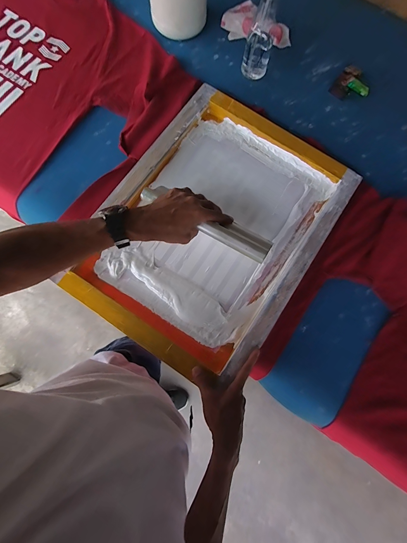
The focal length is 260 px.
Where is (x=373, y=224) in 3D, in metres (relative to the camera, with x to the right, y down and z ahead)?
(0.406, -0.112, 0.617)

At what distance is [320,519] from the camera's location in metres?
1.270

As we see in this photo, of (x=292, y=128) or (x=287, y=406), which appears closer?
(x=287, y=406)

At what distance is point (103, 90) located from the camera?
68.1 cm

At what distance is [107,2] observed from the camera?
29.15 inches

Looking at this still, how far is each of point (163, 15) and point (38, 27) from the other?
1.204 ft

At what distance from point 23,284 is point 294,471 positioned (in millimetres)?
1545

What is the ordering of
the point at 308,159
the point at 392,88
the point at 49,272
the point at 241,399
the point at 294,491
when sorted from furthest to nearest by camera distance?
1. the point at 294,491
2. the point at 392,88
3. the point at 308,159
4. the point at 241,399
5. the point at 49,272

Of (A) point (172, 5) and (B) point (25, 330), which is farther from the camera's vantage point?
(B) point (25, 330)

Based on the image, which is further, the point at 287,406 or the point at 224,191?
the point at 224,191

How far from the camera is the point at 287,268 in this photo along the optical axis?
1.884 feet

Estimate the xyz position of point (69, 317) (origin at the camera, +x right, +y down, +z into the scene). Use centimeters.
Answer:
(-73.3, 25.4, 141.7)

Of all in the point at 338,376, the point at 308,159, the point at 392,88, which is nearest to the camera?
the point at 338,376

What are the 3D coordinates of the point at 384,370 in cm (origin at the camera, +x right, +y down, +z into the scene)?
(39.2, 21.3, 55.8)

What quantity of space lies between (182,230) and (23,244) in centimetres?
22.2

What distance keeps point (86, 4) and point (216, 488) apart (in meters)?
1.200

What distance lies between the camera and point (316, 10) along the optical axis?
0.763 meters

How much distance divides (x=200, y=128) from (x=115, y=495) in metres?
0.720

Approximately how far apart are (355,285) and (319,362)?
0.196 metres

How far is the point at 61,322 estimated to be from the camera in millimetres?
1418

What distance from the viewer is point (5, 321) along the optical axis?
4.672 ft

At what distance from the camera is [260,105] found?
0.709 m

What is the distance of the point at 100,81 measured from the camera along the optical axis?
688 millimetres
